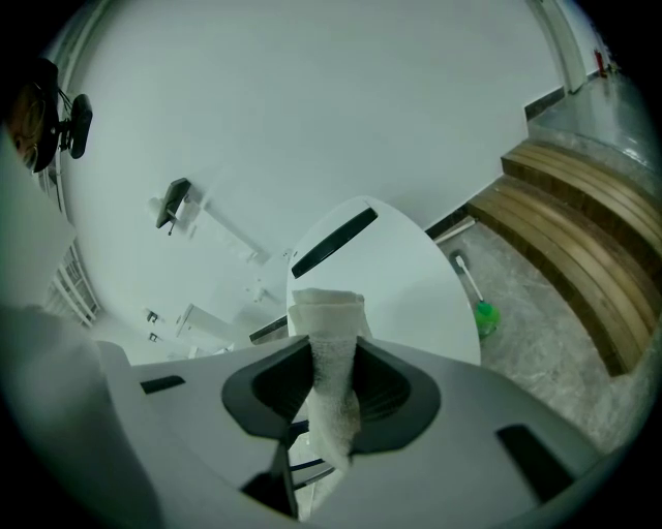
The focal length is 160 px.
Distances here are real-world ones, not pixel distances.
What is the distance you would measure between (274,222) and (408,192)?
0.616m

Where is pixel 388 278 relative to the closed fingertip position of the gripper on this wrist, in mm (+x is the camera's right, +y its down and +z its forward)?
(113, -22, 181)

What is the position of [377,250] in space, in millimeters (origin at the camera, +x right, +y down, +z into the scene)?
(96, -25, 332)

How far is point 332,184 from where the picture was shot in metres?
0.591

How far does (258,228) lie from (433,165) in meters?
0.845

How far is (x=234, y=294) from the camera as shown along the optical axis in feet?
3.185

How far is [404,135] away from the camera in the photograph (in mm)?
475

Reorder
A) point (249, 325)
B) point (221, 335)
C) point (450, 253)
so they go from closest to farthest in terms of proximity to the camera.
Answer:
point (450, 253) < point (221, 335) < point (249, 325)

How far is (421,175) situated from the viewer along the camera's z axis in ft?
1.885

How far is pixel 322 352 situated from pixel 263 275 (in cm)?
88.2

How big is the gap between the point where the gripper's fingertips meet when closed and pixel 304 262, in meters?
0.356

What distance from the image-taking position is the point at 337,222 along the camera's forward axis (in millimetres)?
445

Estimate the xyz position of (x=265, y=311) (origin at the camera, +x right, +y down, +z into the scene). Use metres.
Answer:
(-0.515, 0.378, 1.109)

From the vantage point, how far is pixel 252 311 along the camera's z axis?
1101 millimetres

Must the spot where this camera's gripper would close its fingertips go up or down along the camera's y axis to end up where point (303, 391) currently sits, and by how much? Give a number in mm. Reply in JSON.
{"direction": "down", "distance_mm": 34}

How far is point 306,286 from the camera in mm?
418

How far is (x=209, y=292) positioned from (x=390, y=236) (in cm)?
122.3

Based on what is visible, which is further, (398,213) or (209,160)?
(209,160)

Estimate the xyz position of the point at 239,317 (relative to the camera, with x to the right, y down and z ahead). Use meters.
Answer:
(-0.779, 0.465, 1.151)

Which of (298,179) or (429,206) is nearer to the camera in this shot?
(298,179)

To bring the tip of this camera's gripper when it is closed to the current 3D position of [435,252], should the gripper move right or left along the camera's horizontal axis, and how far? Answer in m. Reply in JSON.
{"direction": "right", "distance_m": 0.192}

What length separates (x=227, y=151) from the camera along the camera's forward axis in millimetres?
462

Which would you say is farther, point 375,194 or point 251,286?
point 251,286

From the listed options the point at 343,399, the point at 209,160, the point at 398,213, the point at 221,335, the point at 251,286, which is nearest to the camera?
the point at 343,399

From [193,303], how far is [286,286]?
87.6 centimetres

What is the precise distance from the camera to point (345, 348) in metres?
0.090

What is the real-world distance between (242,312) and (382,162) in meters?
1.335
